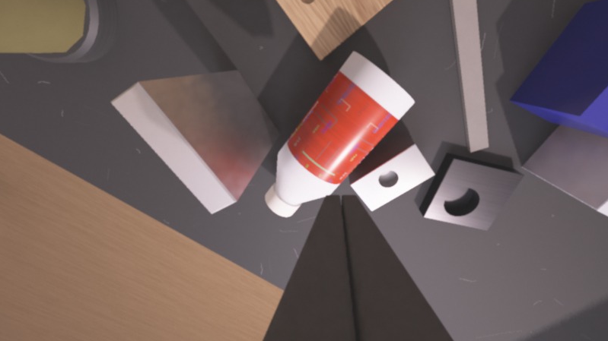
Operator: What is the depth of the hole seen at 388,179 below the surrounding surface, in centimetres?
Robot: 0.9
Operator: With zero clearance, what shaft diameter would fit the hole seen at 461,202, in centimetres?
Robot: 3.2
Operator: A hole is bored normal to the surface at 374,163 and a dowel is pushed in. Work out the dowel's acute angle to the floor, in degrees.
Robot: 0
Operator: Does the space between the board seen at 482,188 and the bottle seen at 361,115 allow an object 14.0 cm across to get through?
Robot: no
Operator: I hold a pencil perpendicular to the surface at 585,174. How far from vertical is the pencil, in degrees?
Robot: 80
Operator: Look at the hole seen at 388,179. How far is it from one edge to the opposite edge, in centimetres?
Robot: 1.7
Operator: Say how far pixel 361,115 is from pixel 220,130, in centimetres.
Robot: 8.3
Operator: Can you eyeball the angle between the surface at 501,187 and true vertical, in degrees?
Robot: 90
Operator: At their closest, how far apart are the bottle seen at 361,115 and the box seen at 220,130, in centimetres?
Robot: 0.7
